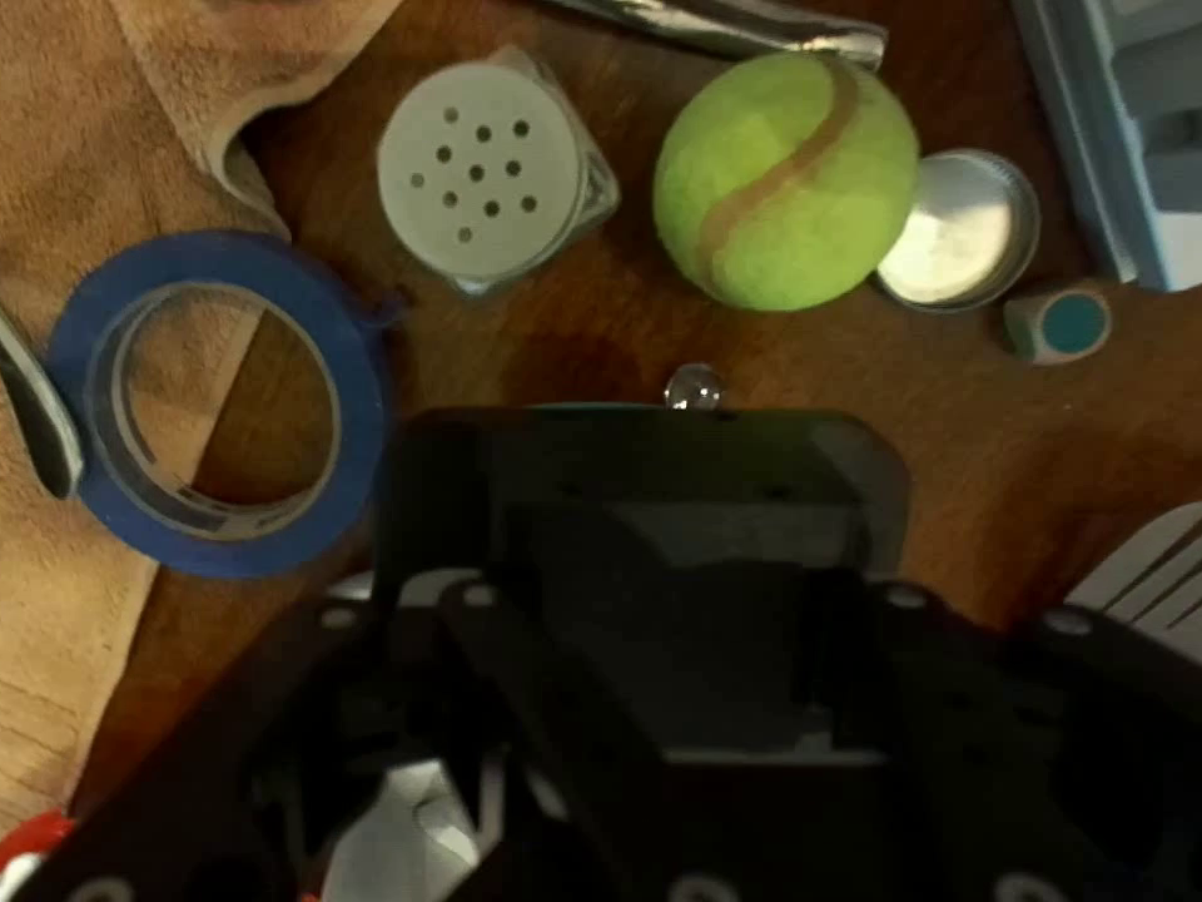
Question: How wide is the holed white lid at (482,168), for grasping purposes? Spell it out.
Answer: Four centimetres.

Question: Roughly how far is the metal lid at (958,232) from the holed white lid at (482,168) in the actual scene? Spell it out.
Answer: Sixteen centimetres.

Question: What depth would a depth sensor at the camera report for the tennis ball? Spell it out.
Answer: Twenty centimetres.

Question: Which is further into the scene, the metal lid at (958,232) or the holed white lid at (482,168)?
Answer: The metal lid.

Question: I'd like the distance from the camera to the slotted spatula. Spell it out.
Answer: Twenty-five centimetres.

